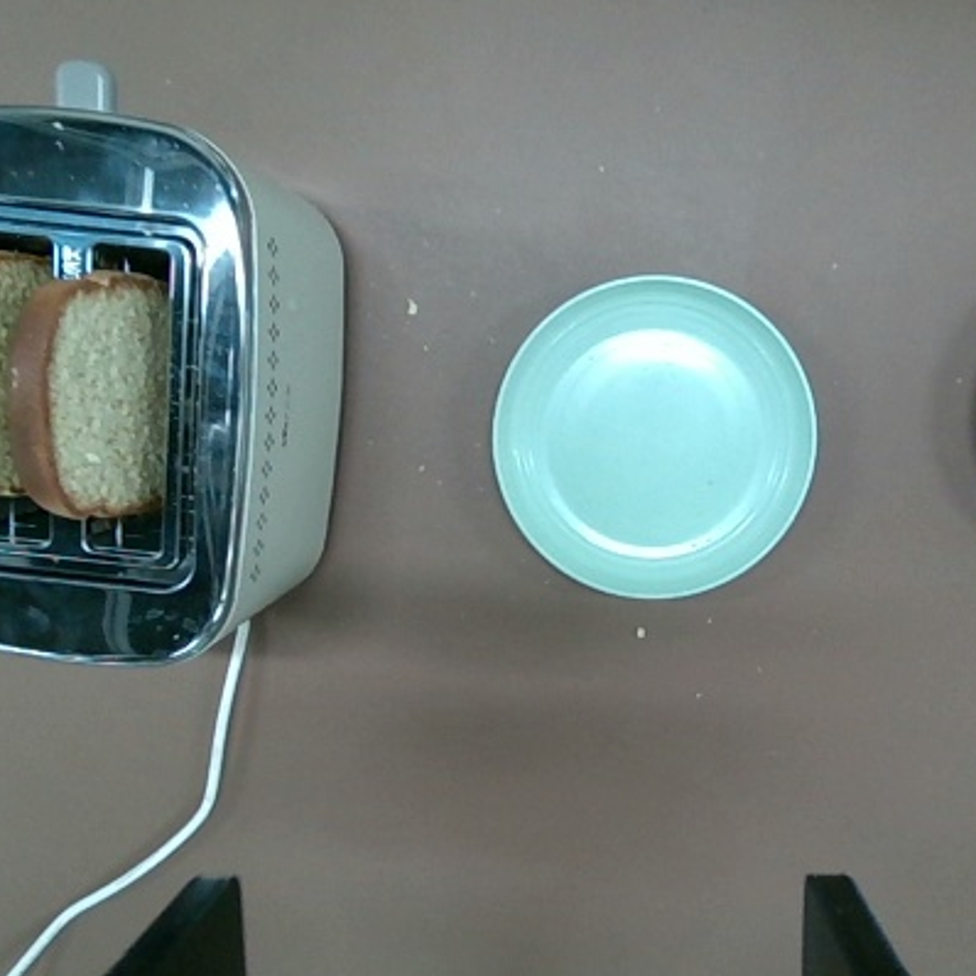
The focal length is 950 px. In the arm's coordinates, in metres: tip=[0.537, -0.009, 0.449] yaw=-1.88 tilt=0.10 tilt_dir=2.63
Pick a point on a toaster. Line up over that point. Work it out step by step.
Toaster: at (84, 187)
Going straight down, the gripper lands at: (586, 498)
Offset right in the picture ~ -0.211 m
Offset up in the picture ~ 0.168 m
Picture right, in the arm's axes = (cos(yaw), sin(yaw)) = (cos(-1.88), sin(-1.88)) = (-0.304, -0.953)
Picture up, in the arm's axes = (-sin(yaw), cos(yaw)) = (0.953, -0.304)
Move = offset right * picture right + offset up * picture up = -0.211 * (-0.304, -0.953) + 0.168 * (0.953, -0.304) = (0.224, 0.150) m
Target = tip + move = (0.537, -0.009) + (0.224, 0.150) = (0.761, 0.141) m
Length of the move = sqrt(0.224**2 + 0.150**2) = 0.270 m
Lined up to begin with (within 0.02 m)? 0.270 >= 0.02, so no
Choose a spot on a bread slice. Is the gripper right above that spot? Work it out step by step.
Bread slice: at (91, 342)
Going straight down, the gripper lands at: (586, 498)
Offset right in the picture ~ -0.202 m
Offset up in the picture ~ 0.101 m
Picture right, in the arm's axes = (cos(yaw), sin(yaw)) = (cos(-1.88), sin(-1.88)) = (-0.304, -0.953)
Picture up, in the arm's axes = (-sin(yaw), cos(yaw)) = (0.953, -0.304)
Move = offset right * picture right + offset up * picture up = -0.202 * (-0.304, -0.953) + 0.101 * (0.953, -0.304) = (0.158, 0.162) m
Target = tip + move = (0.537, -0.009) + (0.158, 0.162) = (0.695, 0.153) m
Length of the move = sqrt(0.158**2 + 0.162**2) = 0.226 m
Lined up (within 0.02 m)? 0.226 >= 0.02, so no
